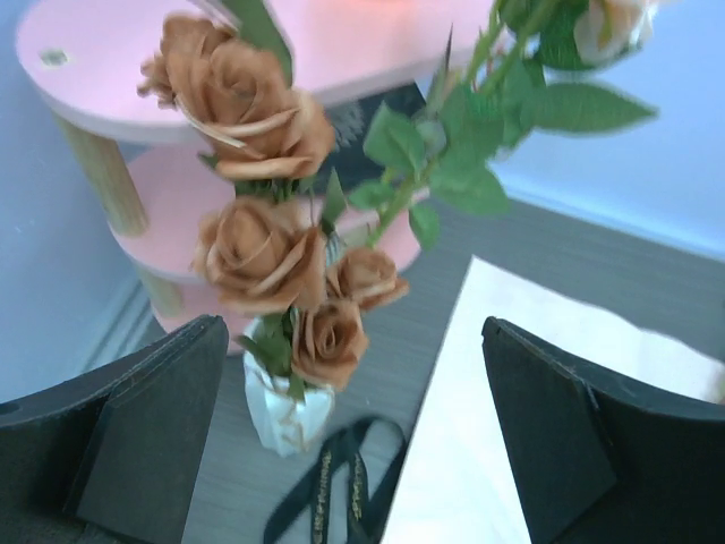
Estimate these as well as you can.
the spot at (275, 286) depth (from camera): 18.1 cm
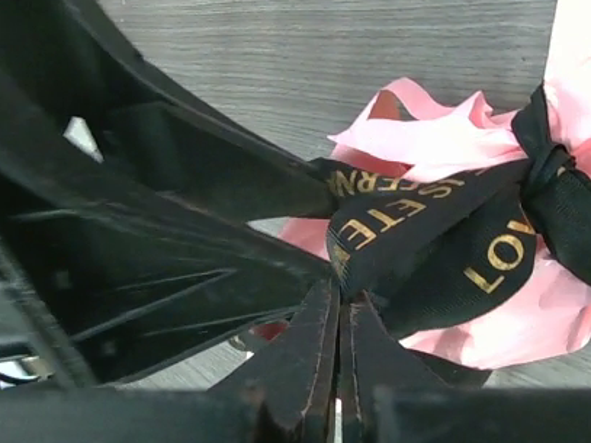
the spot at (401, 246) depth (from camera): 14.4 cm
